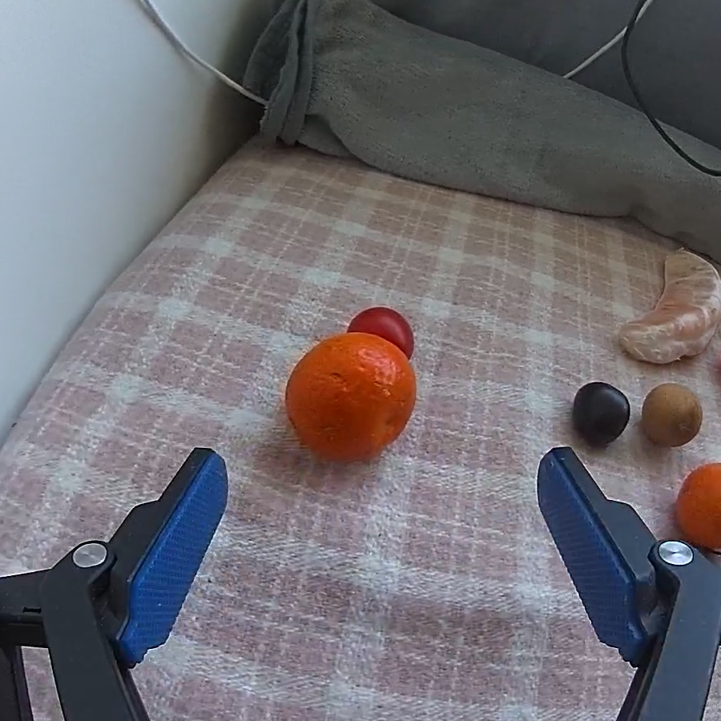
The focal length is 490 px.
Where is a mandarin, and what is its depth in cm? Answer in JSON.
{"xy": [351, 394], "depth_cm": 13.6}
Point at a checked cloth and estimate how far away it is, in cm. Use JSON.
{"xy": [392, 671], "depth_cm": 11.0}
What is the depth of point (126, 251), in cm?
20.4
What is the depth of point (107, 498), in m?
0.127
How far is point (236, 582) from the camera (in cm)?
12.0
